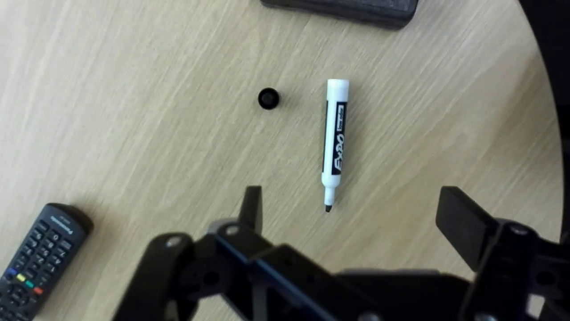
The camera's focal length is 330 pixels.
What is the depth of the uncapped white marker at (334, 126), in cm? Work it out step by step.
True size ≈ 12.2 cm
Opposite edges: (328, 211), (338, 79)
Size in the image = √((338 - 328)² + (211 - 79)²) = 132 px
Depth = focal length × true size / size in the image = 330 × 12.2 / 132 = 30.5 cm
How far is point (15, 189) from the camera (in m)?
0.36
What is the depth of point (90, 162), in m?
0.35
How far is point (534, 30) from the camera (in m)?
0.27
